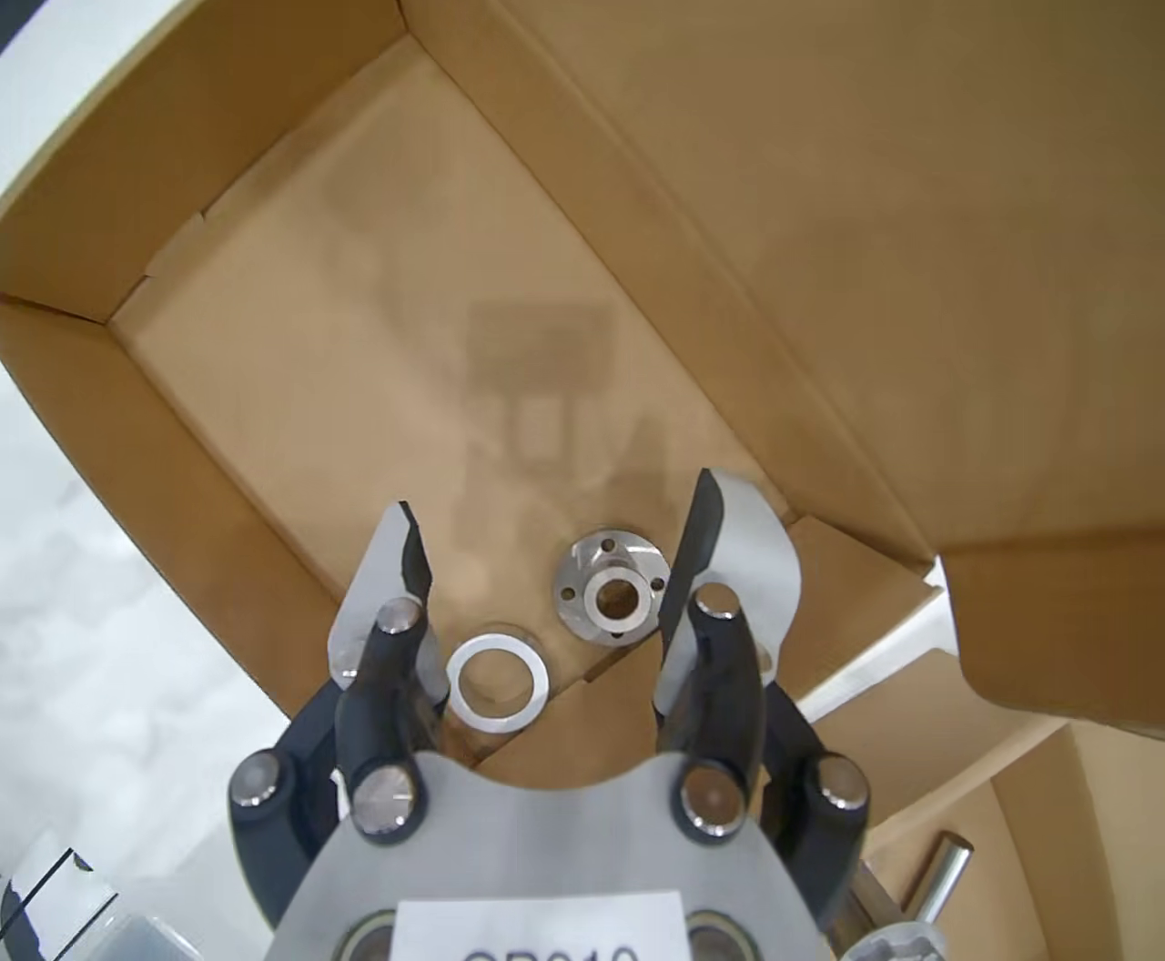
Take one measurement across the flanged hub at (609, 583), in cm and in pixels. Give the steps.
Actual size ≈ 6.0 cm
Edge pixels: (595, 644), (623, 530)
Size in the image = √((623 − 595)² + (644 − 530)²) = 117 px
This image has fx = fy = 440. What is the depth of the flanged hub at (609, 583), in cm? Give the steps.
Depth = focal length × actual size / size in the image = 440 × 6.0 / 117 = 22.6 cm
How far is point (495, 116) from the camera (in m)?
0.20
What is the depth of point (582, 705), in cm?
21.0
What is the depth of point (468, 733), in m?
0.23
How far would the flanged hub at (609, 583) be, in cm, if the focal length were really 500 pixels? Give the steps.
Depth = focal length × actual size / size in the image = 500 × 6.0 / 117 = 25.6 cm
